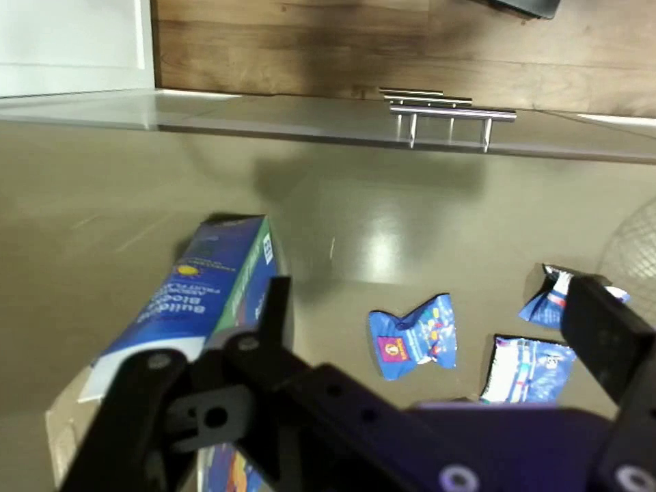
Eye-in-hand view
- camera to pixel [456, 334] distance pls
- 44.8 centimetres.
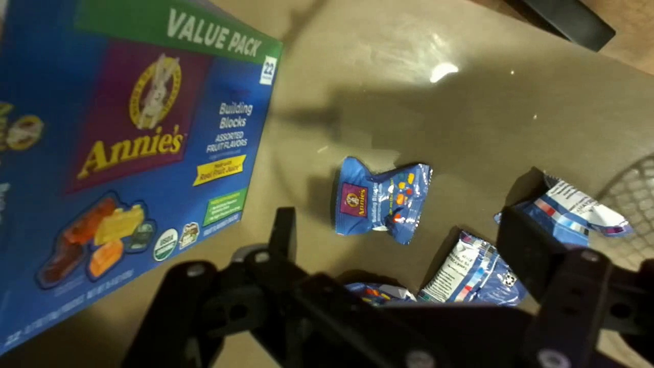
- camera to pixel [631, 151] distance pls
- 27.7 centimetres.
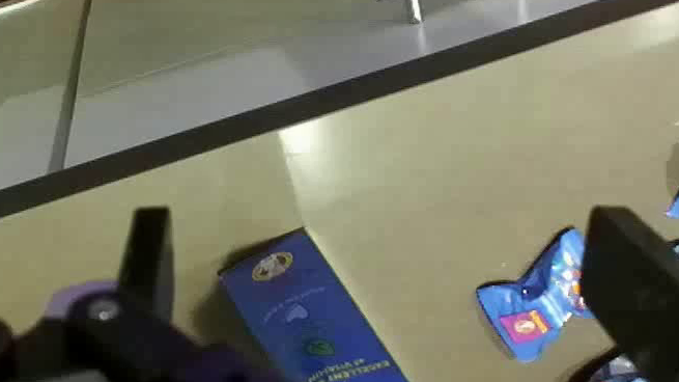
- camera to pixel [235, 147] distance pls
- 41.5 centimetres.
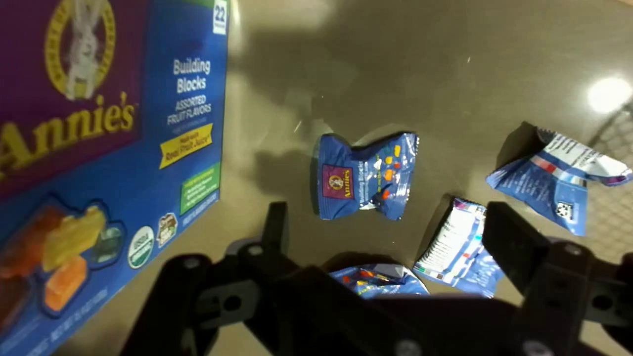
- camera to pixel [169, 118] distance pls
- 20.1 centimetres.
